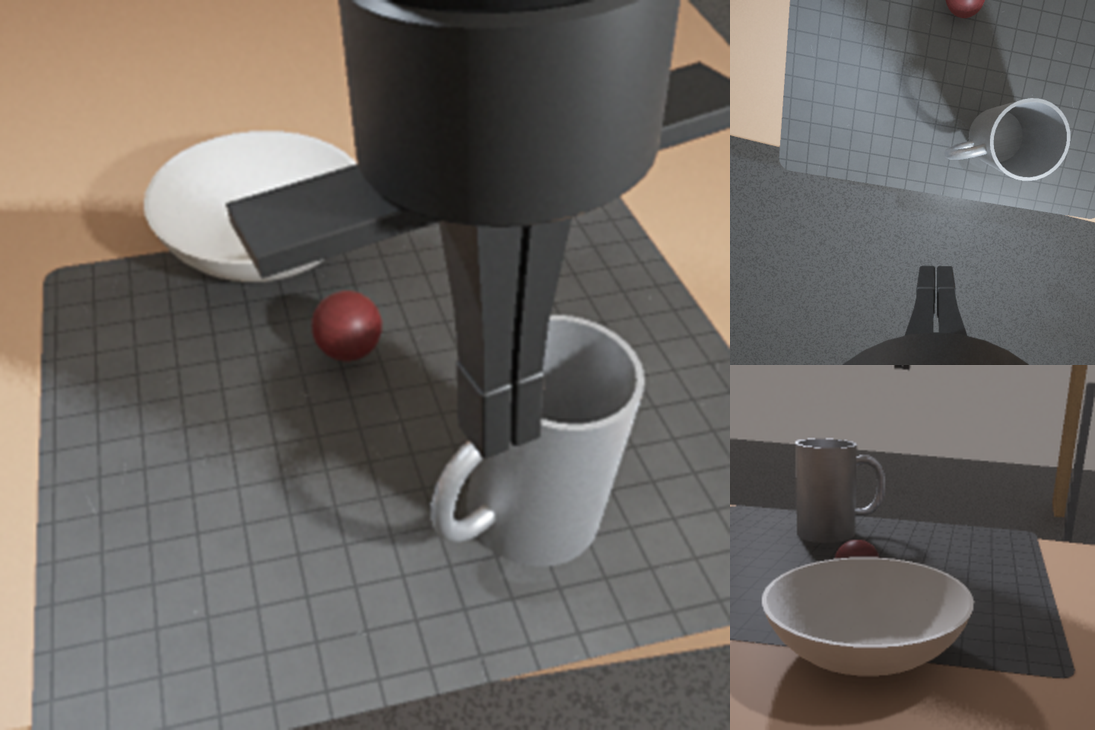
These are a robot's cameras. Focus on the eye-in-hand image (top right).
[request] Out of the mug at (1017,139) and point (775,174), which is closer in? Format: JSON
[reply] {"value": "mug at (1017,139)"}
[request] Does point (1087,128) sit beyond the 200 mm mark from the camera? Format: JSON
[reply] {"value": true}
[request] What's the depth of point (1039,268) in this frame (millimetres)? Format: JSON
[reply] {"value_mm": 1051}
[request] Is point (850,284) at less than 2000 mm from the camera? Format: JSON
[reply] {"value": true}
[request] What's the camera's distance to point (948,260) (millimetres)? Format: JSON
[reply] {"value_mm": 1057}
